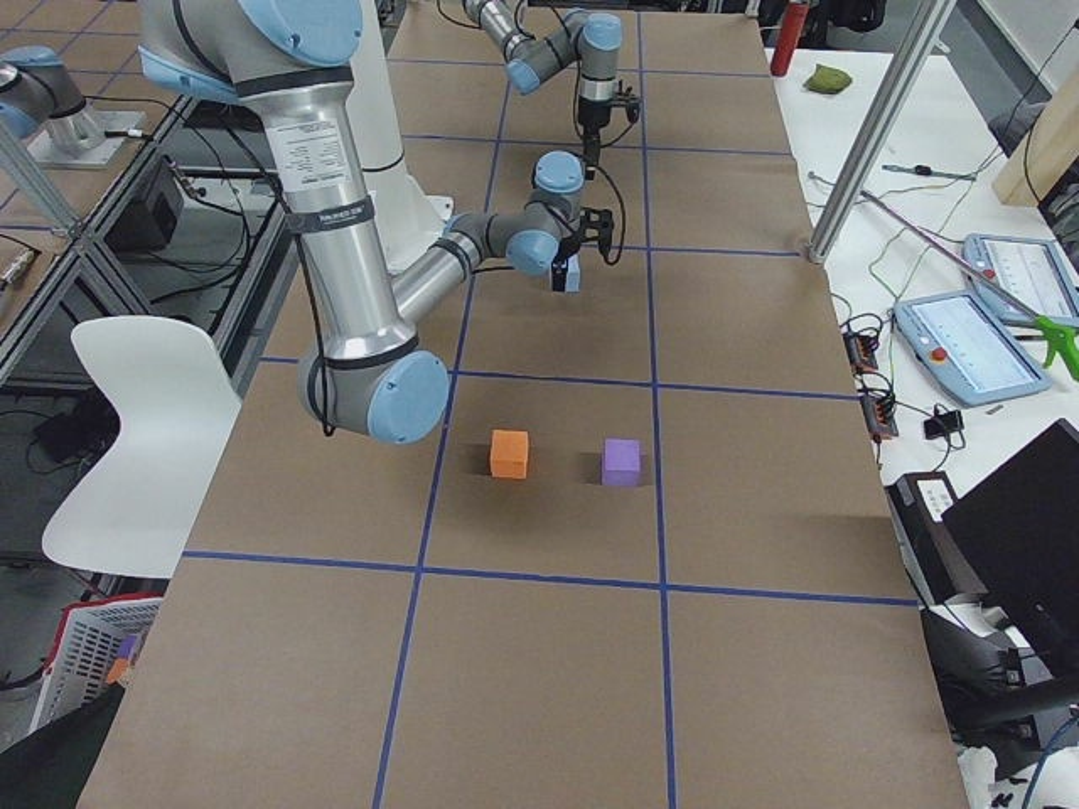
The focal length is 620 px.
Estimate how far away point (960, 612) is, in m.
1.076
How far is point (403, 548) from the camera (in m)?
1.038
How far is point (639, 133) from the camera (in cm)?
172.3
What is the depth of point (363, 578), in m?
1.010
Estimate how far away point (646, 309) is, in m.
1.350
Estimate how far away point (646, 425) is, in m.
1.181
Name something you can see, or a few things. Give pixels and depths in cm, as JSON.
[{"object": "black laptop", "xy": [1017, 533], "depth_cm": 87.4}, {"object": "white perforated basket", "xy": [90, 634], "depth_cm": 163.1}, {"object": "green handled grabber tool", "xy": [1062, 336], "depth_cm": 132.1}, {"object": "white plastic chair", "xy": [171, 385], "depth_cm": 153.5}, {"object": "aluminium frame post", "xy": [917, 48], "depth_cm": 103.9}, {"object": "green bean bag", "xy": [825, 80], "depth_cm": 203.7}]
